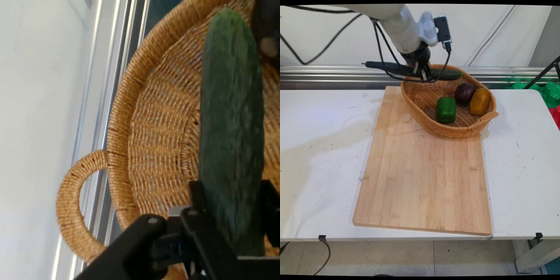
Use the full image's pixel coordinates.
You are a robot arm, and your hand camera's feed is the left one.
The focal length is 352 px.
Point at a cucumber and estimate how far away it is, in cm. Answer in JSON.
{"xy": [232, 128], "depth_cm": 16.0}
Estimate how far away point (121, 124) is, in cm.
32.7
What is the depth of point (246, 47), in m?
0.17
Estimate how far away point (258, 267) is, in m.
0.11
